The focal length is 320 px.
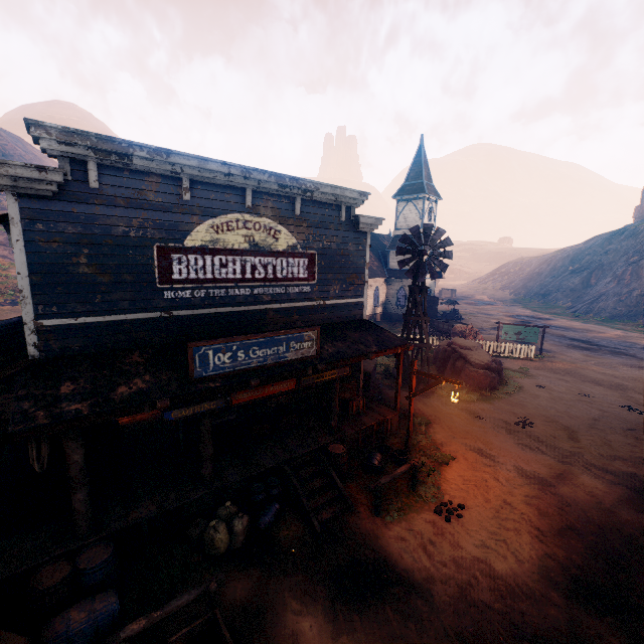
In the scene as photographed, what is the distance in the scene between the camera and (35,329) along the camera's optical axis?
676 cm

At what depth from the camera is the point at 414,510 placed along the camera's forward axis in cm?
862

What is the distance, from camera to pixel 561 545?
25.1 ft

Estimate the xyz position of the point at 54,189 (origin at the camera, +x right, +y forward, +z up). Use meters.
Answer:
(-5.37, 6.47, 2.66)

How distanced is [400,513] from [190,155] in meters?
10.5

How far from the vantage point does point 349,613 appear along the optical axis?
239 inches

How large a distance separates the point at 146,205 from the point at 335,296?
6.50 meters

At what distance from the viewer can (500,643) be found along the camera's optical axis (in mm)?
5648

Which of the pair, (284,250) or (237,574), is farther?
(284,250)

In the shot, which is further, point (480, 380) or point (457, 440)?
point (480, 380)

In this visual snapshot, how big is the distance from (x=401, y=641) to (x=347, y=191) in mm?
11365

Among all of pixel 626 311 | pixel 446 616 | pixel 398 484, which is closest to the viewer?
pixel 446 616

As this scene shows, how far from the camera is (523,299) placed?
5956cm

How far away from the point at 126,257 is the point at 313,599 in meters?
8.36

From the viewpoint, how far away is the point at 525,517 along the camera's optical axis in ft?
27.8

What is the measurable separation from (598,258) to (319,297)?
216 ft

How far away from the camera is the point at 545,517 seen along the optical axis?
8.50 meters

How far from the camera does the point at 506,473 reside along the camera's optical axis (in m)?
10.3

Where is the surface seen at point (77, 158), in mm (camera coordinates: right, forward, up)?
(-5065, 6684, 3394)

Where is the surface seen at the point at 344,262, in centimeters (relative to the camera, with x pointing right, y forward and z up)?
(83, 1181, 220)

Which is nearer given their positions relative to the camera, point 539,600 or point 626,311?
point 539,600

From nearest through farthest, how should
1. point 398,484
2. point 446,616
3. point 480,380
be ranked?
point 446,616
point 398,484
point 480,380

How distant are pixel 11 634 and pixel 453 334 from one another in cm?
2606
